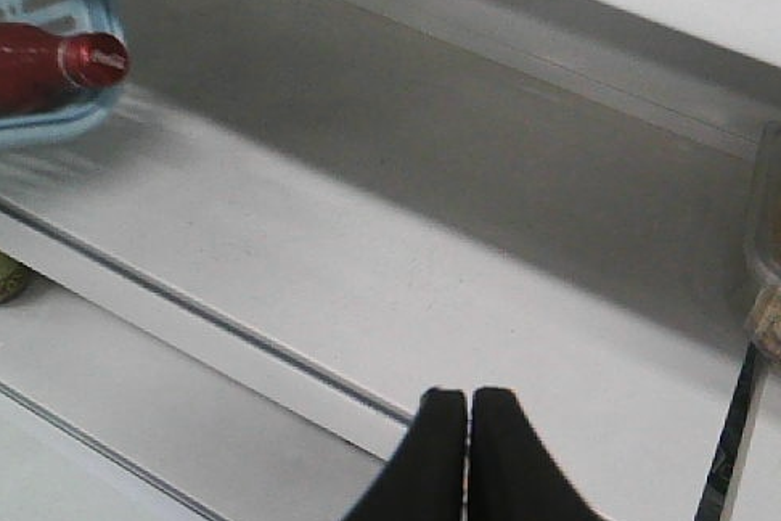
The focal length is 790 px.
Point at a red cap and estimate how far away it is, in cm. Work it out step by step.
Location: (95, 57)
Edge pixels: (95, 32), (95, 87)
Apparent span = 87 - 32 = 55 px
Physical span ≈ 3.0 cm
Depth = focal length · physical span / apparent span = 790 · 3.0 / 55 = 43.1 cm
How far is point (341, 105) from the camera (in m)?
0.61
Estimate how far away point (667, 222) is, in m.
0.56
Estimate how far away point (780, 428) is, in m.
0.45
